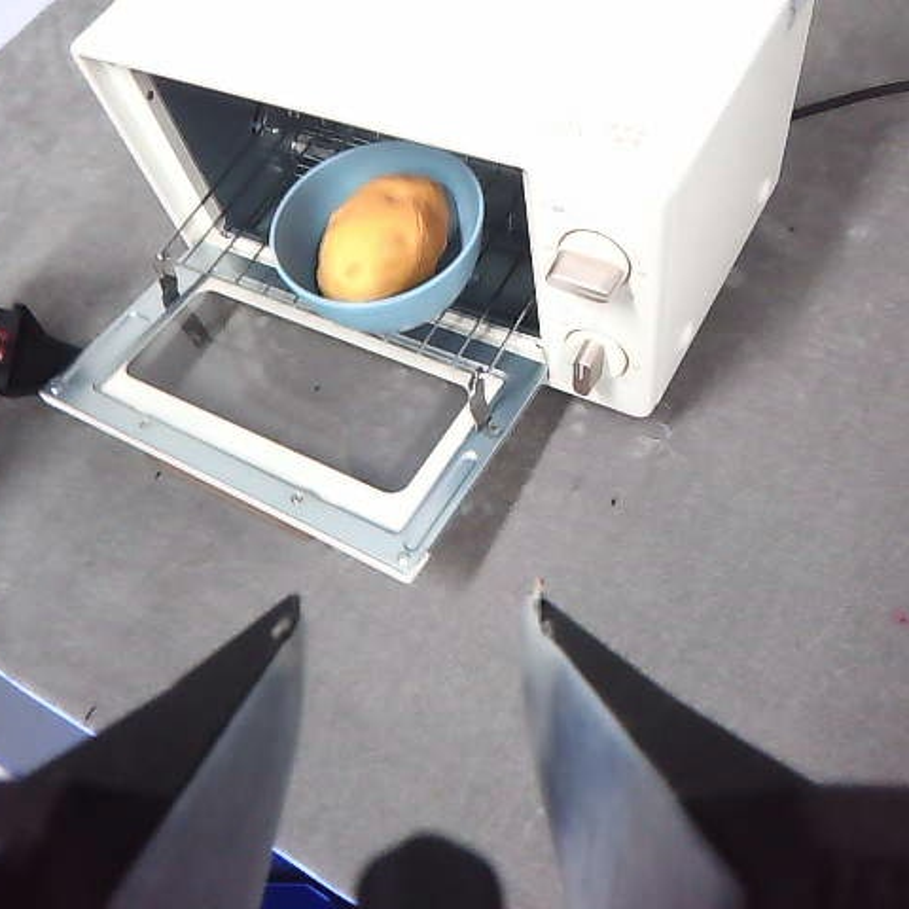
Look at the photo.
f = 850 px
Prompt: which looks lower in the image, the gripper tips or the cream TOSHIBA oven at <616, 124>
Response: The gripper tips

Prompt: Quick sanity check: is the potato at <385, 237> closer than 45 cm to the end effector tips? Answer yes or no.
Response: Yes

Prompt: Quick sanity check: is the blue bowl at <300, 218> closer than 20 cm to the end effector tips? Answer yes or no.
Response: No

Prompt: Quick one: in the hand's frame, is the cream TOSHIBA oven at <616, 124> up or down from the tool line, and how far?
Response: 7.0 cm up

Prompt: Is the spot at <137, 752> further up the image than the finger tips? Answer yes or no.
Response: No

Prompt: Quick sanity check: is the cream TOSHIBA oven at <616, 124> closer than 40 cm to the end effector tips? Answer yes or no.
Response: Yes

